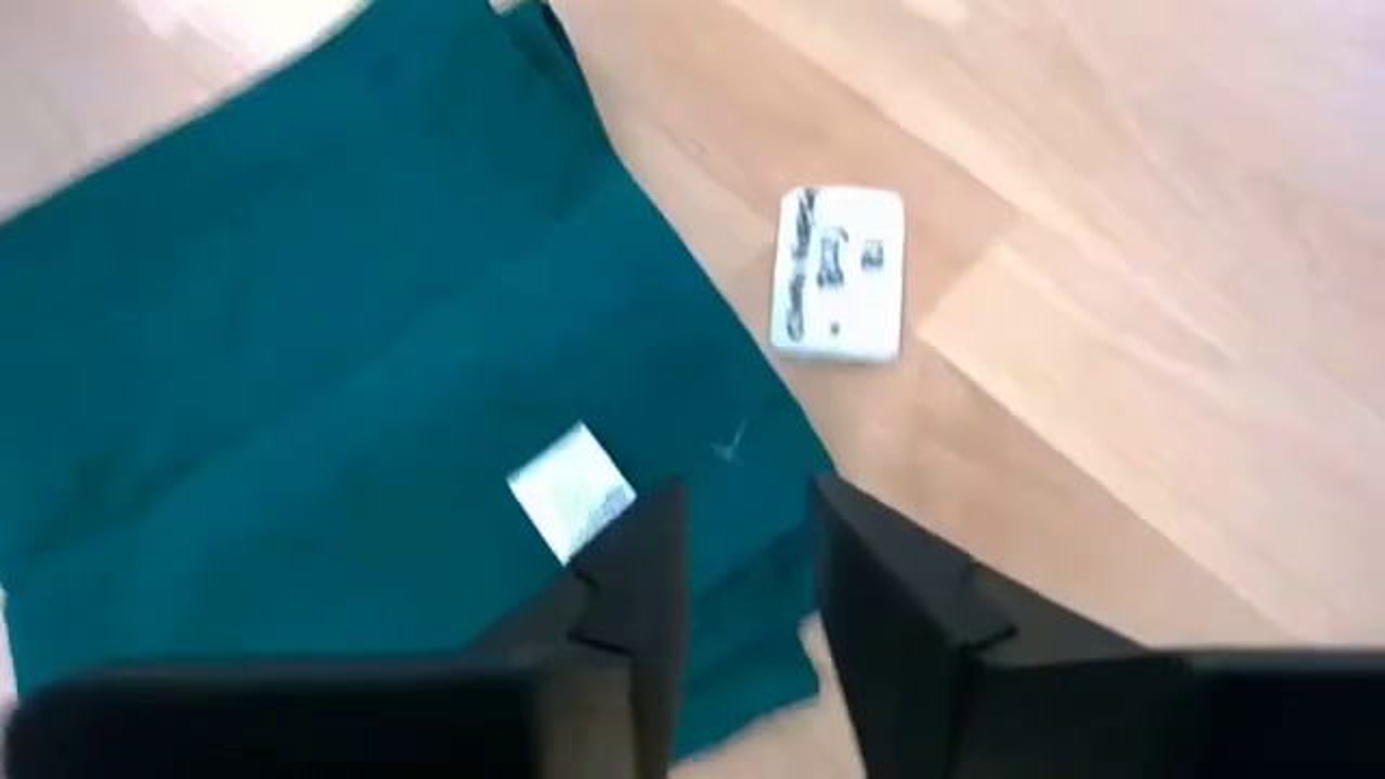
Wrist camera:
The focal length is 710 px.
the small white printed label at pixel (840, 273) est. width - 3.6 cm.
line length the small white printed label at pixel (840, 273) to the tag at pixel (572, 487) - 9.5 cm.
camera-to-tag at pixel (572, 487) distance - 19.3 cm.
